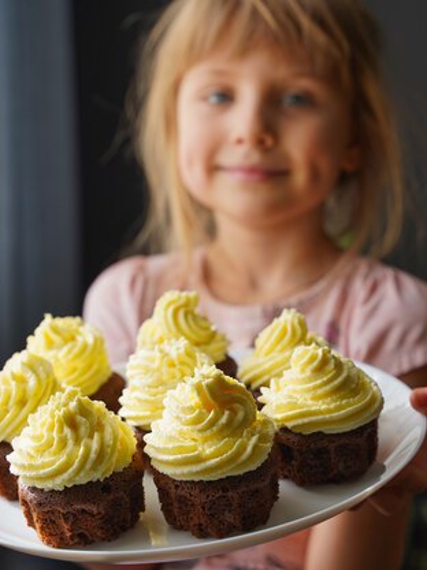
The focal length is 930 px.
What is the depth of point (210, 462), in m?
0.39
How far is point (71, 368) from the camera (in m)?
0.49
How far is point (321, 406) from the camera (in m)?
0.43
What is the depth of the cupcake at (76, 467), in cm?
37.9
